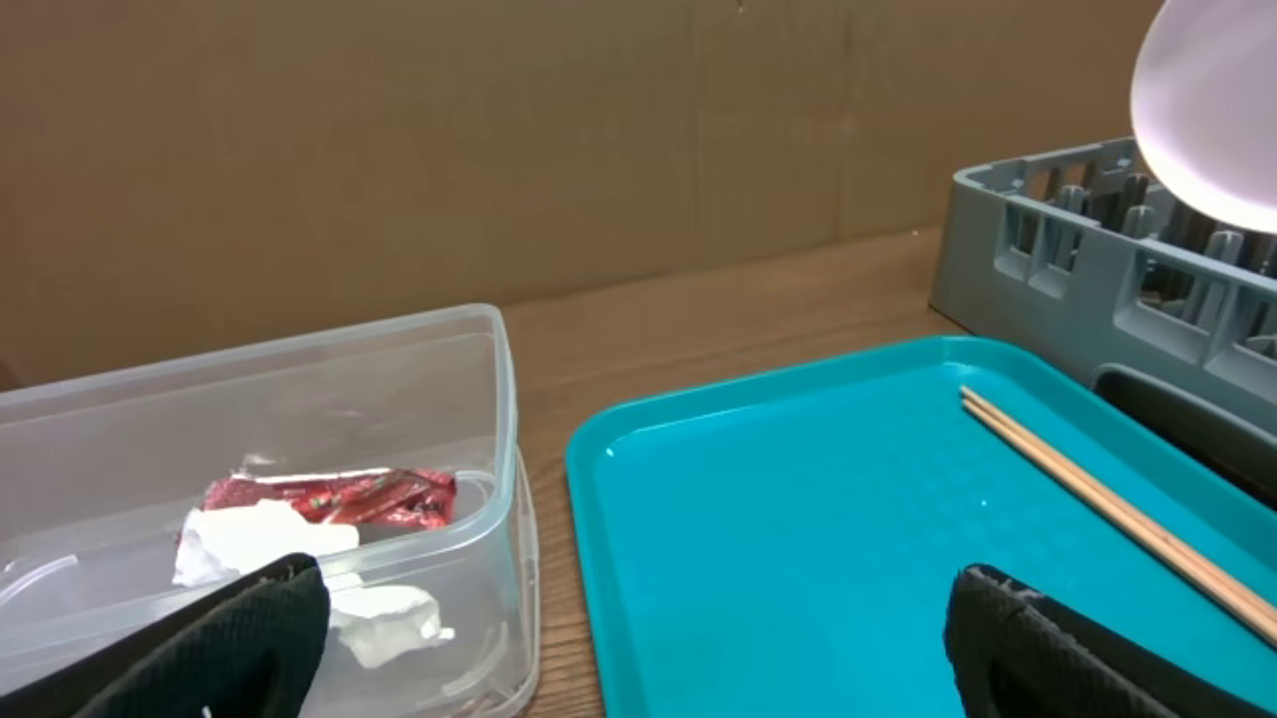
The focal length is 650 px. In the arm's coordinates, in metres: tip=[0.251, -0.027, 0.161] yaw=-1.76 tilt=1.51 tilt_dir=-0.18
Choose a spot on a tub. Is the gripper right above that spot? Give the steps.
Tub: at (400, 401)
Where the gripper would land: below the picture
Gap right in the picture ≈ -0.147 m
Gap up in the picture ≈ 0.237 m
Picture right, in the arm's axes = (cos(yaw), sin(yaw)) = (cos(-1.76), sin(-1.76)) = (-0.188, -0.982)
Picture up, in the arm's axes = (-sin(yaw), cos(yaw)) = (0.982, -0.188)
Move = gap right * picture right + gap up * picture up = -0.147 * (-0.188, -0.982) + 0.237 * (0.982, -0.188) = (0.260, 0.100) m
Goal = tip + move = (0.251, -0.027) + (0.260, 0.100) = (0.511, 0.073) m
Length of the move = sqrt(0.260^2 + 0.100^2) = 0.279 m
Lined up (within 0.02 m)? 0.279 >= 0.02, so no
